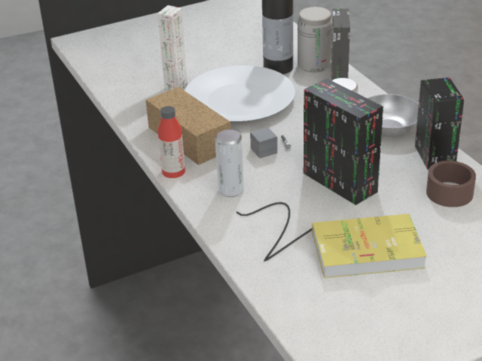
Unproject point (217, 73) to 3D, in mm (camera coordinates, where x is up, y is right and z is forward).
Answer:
(264, -58, 2234)

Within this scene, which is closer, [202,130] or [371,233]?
[371,233]

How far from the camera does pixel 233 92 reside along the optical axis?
2185 millimetres

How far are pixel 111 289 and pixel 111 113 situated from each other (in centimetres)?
100.3

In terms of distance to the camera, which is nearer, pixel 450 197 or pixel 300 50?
pixel 450 197

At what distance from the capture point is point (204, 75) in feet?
7.287

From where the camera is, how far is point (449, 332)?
1516mm

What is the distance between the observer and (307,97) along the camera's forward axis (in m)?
1.786

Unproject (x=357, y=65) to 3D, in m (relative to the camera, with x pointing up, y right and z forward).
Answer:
(0.532, 0.535, 4.172)

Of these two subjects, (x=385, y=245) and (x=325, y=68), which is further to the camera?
(x=325, y=68)

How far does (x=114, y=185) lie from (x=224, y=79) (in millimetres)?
736

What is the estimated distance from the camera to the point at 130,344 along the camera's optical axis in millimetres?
2776

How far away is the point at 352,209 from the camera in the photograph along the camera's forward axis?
1.799m

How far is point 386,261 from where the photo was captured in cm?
163.1

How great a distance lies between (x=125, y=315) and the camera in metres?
2.882

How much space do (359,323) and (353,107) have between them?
1.393 ft

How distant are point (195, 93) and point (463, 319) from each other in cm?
90.7

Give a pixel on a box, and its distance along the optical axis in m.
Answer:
(342, 140), 1.756 m
